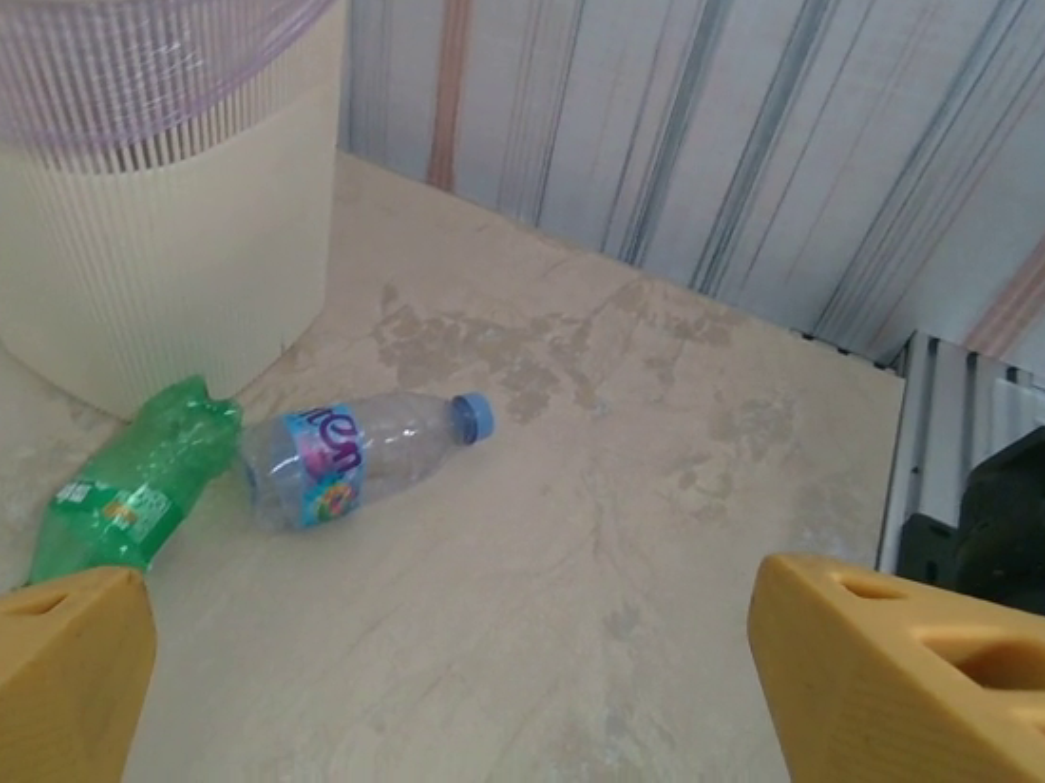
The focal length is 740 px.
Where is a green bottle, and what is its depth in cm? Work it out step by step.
Pixel: (139, 483)
Opposite edges: (90, 458), (175, 527)
Span in the image = sqrt((175 - 90)^2 + (527 - 458)^2) = 109 px
Real span ≈ 5.9 cm
Depth = focal length * real span / span in the image = 740 * 5.9 / 109 = 40.1 cm
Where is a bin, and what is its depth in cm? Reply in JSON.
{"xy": [111, 113], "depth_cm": 32.6}
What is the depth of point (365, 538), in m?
0.44
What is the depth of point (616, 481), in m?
0.49
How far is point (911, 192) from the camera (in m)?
0.58
